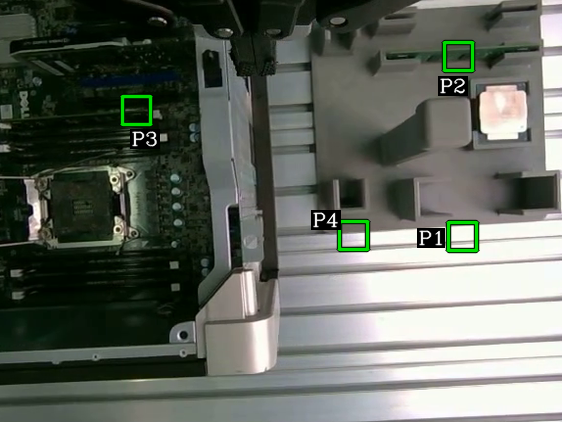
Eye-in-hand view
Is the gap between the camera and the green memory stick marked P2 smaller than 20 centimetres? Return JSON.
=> {"answer": false}
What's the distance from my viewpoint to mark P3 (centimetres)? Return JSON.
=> {"answer_cm": 35.8}
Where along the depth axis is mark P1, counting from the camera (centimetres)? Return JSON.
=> {"answer_cm": 37.9}
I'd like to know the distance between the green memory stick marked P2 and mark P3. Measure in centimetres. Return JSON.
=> {"answer_cm": 30.2}
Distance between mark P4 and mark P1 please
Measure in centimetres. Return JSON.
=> {"answer_cm": 10.7}
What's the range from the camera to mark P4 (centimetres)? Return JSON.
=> {"answer_cm": 38.1}
